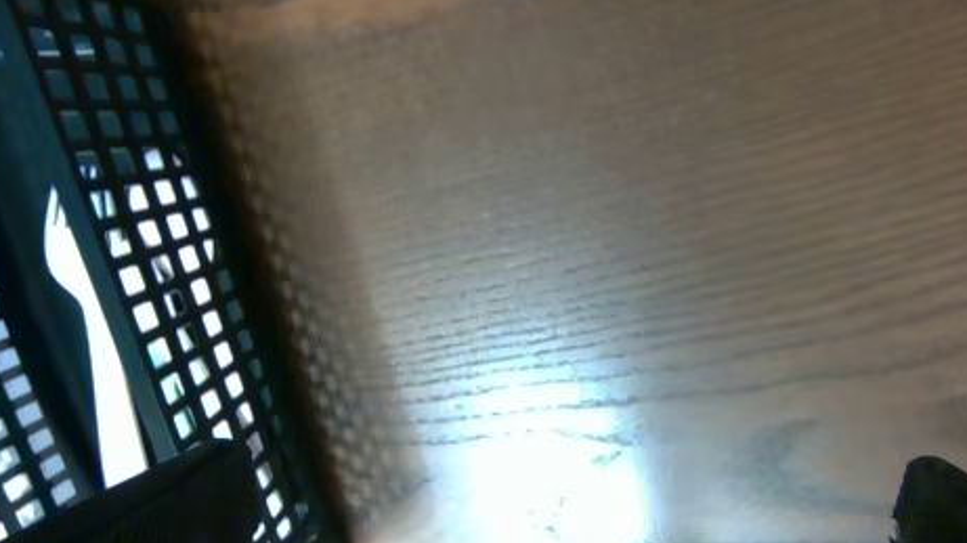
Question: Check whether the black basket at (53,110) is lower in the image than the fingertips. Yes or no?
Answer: No.

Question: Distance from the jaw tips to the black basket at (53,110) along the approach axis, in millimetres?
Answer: Estimated 114 mm.

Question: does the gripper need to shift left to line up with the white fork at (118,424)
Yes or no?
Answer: yes

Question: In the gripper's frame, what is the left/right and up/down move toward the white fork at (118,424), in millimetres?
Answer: To line the gripper up with the white fork at (118,424) in its own frame, it should move 197 mm left and 118 mm down.

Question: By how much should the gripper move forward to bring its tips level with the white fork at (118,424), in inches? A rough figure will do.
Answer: Looks like 6 in.

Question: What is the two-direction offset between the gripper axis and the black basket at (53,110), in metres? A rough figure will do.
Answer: The gripper should go 0.14 m left and 0.03 m up.

